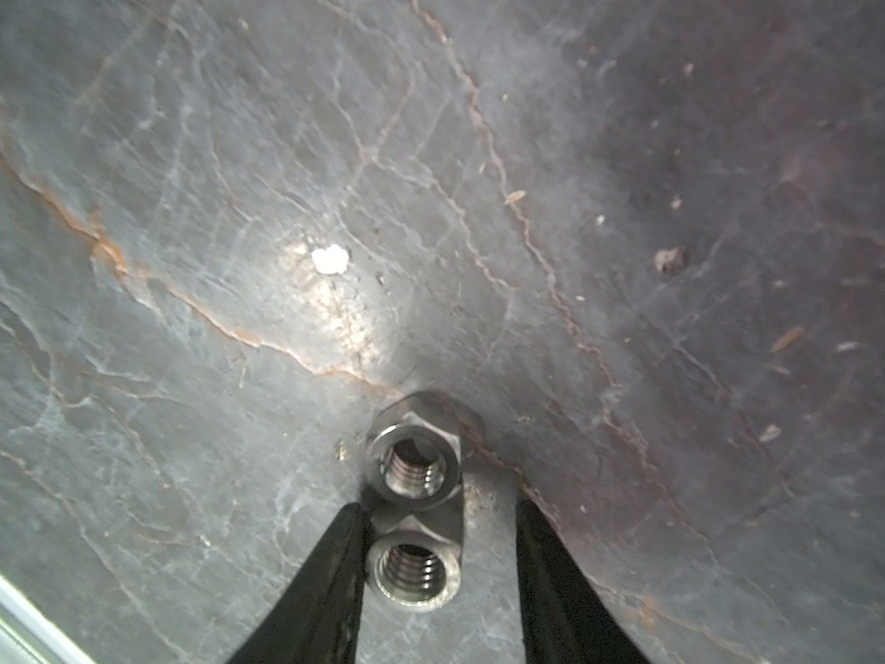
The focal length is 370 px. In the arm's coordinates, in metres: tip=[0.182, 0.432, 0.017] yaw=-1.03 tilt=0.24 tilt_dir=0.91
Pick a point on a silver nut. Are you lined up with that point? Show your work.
Silver nut: at (414, 434)
Where the gripper would land: (438, 515)
Offset right in the picture: about -0.005 m
Offset up in the picture: about 0.029 m
Picture right, in the arm's axes = (cos(yaw), sin(yaw)) = (cos(-1.03), sin(-1.03)) = (0.515, -0.857)
Picture up, in the arm's axes = (-sin(yaw), cos(yaw)) = (0.857, 0.515)
Move = offset right * picture right + offset up * picture up = -0.005 * (0.515, -0.857) + 0.029 * (0.857, 0.515) = (0.022, 0.019) m
New position = tip + move = (0.182, 0.432) + (0.022, 0.019) = (0.204, 0.451) m
Length of the move = sqrt(0.022^2 + 0.019^2) = 0.029 m
Lined up (within 0.02 m)? 0.029 >= 0.02, so no
